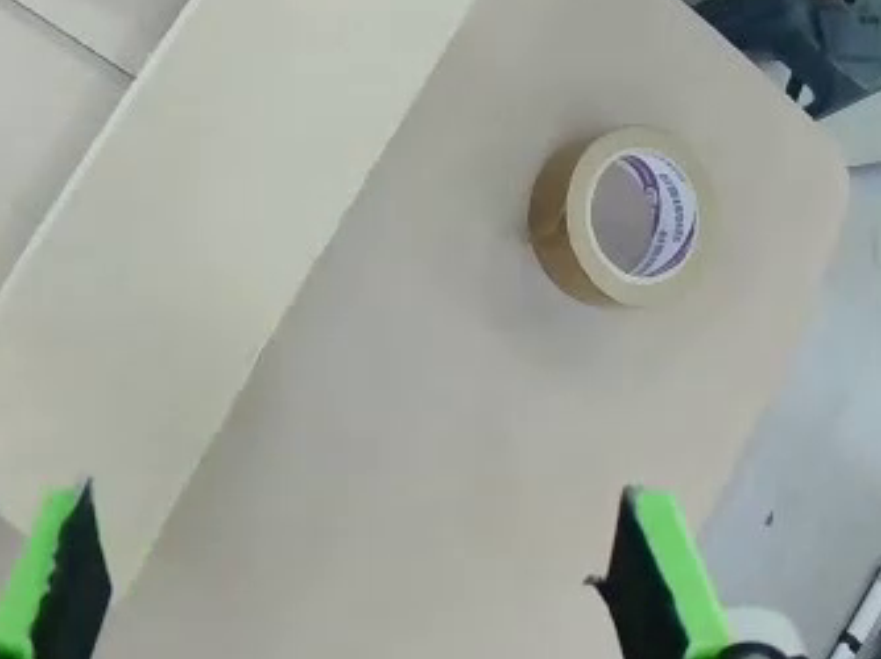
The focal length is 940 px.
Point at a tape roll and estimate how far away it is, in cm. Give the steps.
Pixel: (618, 206)
Edges: (617, 130), (617, 301)
Size in the image = 301 - 130 = 171 px
Actual size ≈ 10.2 cm
Distance = focal length * actual size / size in the image = 940 * 10.2 / 171 = 56.1 cm
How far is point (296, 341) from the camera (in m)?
0.542
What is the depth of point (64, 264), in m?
0.418
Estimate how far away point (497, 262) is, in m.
0.571
